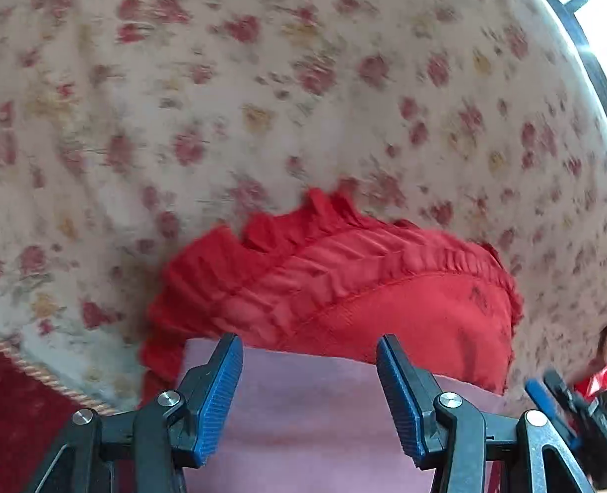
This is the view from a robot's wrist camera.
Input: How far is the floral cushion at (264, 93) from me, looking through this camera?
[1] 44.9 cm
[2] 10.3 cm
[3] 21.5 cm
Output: [3]
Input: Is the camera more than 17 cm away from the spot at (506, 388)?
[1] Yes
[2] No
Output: [1]
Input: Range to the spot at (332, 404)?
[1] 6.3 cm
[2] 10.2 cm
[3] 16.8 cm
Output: [3]
